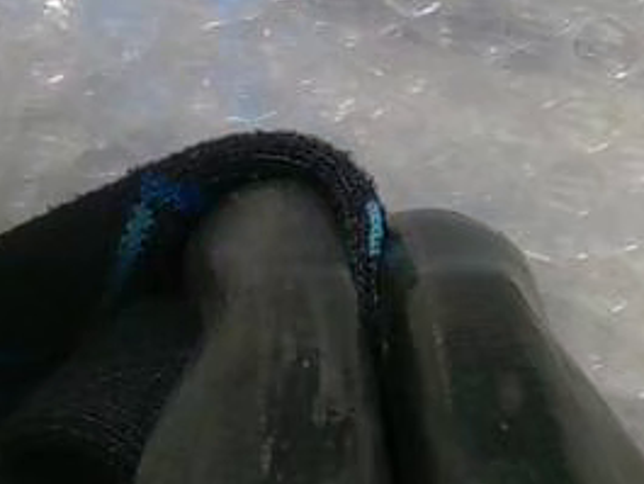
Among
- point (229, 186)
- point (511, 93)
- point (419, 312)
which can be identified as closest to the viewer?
point (419, 312)

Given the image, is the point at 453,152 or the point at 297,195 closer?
the point at 297,195

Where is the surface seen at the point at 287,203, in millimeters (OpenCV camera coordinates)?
(-3, -4, 90)

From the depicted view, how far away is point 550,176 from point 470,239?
51 mm

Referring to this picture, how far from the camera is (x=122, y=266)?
10.8 centimetres

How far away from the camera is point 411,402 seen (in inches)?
2.64

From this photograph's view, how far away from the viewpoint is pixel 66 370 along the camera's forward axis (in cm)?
9.0

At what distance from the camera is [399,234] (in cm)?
9.1

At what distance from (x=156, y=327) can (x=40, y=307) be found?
3.5 cm

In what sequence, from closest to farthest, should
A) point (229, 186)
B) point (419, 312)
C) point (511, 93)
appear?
point (419, 312), point (229, 186), point (511, 93)

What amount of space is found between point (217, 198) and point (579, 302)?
0.066 meters

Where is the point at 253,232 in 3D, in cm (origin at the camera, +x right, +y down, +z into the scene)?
(-0.6, -0.1, 8.4)

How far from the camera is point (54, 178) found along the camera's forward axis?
0.127m

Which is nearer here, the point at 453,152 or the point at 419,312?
the point at 419,312

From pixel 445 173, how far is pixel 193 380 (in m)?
0.069

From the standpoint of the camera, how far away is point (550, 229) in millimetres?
138

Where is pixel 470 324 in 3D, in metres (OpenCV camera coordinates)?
(0.010, 0.006, 0.071)

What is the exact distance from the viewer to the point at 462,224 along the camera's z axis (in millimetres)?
93

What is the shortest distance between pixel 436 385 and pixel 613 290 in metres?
0.085

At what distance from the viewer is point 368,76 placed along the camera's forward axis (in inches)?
4.87

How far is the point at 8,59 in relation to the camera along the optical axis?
119mm

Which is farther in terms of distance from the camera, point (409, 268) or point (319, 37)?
point (319, 37)
